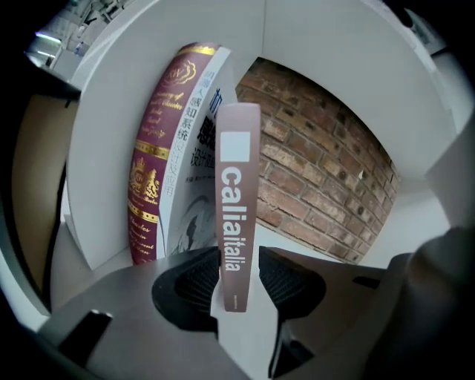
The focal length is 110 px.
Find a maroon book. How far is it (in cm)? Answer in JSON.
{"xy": [148, 185], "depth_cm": 8.1}
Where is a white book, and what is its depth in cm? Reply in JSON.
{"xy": [188, 171], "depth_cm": 8.2}
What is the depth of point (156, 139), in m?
0.07
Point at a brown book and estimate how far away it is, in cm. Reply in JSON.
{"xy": [235, 185], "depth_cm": 7.9}
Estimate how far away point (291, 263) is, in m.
0.06
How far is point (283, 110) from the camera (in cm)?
28.4
